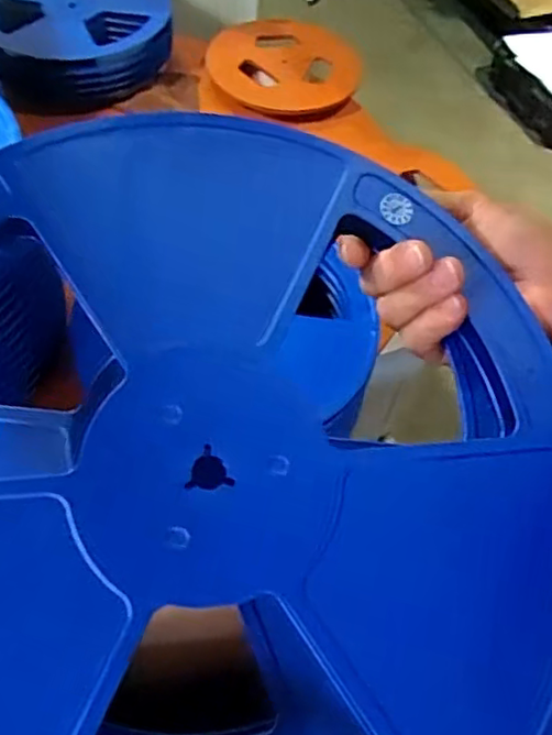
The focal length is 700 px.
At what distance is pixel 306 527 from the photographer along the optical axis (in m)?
0.279

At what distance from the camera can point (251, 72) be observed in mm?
1208

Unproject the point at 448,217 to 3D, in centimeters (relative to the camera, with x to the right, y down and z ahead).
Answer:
(8.2, -7.1, 32.8)

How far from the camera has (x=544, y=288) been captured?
32.6cm

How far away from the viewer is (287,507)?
280mm

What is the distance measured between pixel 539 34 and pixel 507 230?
2.071 meters

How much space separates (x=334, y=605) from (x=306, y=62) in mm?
1141

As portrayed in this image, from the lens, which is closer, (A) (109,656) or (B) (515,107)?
(A) (109,656)

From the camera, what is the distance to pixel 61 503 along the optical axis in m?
0.268

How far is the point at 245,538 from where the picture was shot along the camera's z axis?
0.900 ft

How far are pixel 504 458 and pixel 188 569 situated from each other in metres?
0.140

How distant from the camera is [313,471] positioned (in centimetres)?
28.5

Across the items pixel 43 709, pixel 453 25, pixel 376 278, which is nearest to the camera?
pixel 43 709

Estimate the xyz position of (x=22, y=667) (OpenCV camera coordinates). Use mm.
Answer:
(-88, 104, 253)

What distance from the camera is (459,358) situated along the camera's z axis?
12.93 inches

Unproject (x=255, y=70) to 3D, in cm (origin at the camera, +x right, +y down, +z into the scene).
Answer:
(-3.6, -52.3, 120.9)

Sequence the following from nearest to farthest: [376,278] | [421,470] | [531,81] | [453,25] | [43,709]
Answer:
[43,709] → [421,470] → [376,278] → [531,81] → [453,25]

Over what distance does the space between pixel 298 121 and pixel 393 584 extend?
39.86 inches

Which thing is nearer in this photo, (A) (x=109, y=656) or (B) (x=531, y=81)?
(A) (x=109, y=656)

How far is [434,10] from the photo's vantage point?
240.5 cm

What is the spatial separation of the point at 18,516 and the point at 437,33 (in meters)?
2.432

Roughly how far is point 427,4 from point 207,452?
2.604 m
